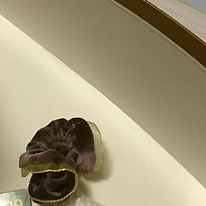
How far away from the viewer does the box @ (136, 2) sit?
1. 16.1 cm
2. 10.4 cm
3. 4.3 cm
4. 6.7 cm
1
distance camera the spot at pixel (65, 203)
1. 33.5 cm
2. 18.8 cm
2
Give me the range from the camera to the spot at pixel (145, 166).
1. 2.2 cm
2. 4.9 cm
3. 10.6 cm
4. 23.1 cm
4
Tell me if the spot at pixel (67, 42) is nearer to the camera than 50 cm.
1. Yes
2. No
1
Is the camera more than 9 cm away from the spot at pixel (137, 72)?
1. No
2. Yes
2
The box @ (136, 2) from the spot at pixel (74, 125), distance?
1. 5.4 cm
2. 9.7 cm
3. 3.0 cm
2
